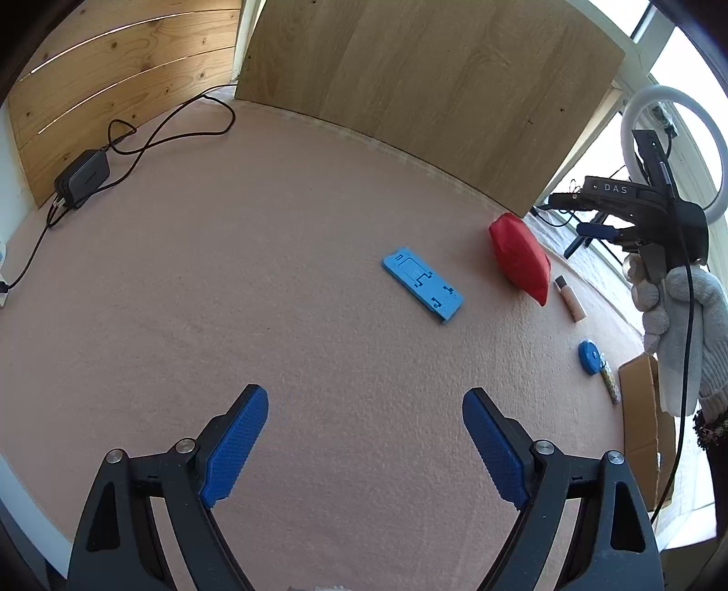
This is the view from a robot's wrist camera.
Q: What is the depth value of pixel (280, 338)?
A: 18.4 centimeters
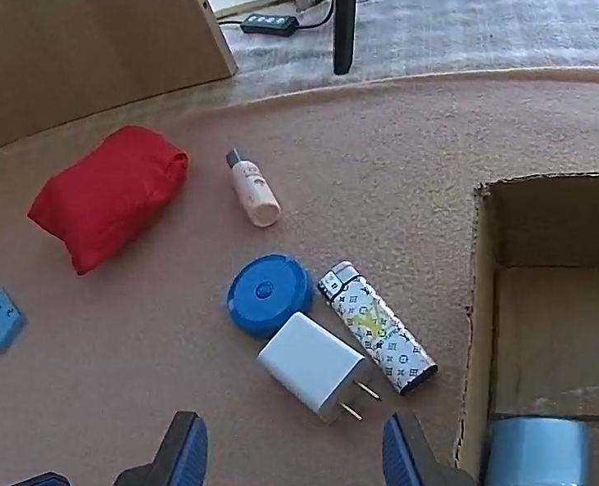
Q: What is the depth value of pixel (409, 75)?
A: 35.7 centimeters
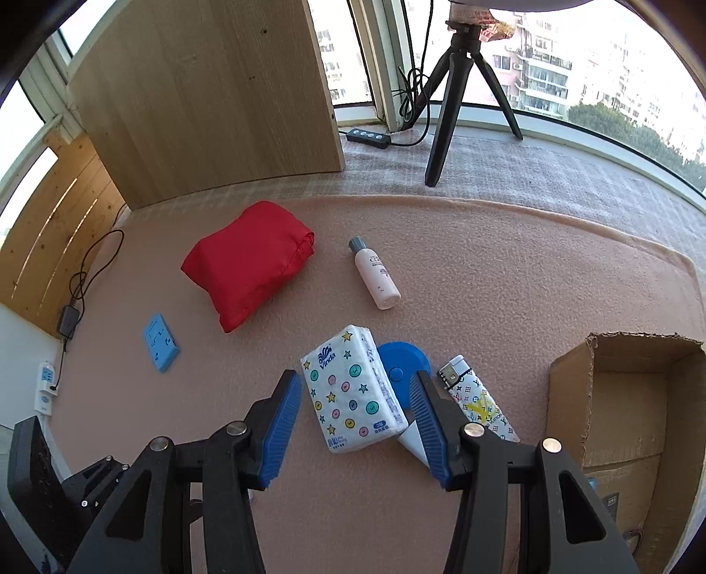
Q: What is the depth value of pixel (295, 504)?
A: 16.6 centimeters
